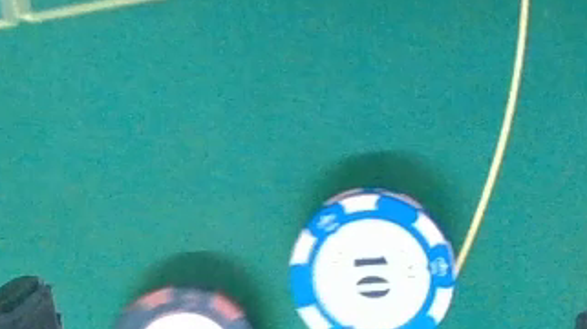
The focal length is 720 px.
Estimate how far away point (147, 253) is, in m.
0.20
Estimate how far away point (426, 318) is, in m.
0.17
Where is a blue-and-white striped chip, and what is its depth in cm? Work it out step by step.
Position in the image: (372, 267)
Edge pixels: (291, 272), (454, 272)
Size in the image = 454 − 291 = 163 px
Physical size ≈ 4.0 cm
Depth = focal length × physical size ÷ size in the image = 720 × 4.0 ÷ 163 = 17.7 cm
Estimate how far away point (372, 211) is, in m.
0.18
